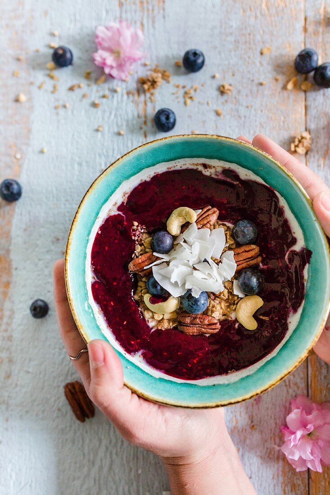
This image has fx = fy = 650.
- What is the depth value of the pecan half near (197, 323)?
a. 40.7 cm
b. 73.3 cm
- a
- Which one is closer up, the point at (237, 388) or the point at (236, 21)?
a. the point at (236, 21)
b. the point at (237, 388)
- b
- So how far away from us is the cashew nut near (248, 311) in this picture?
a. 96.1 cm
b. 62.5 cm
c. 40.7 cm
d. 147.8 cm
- c
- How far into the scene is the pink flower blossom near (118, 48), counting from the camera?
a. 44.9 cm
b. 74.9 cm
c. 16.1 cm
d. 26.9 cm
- a
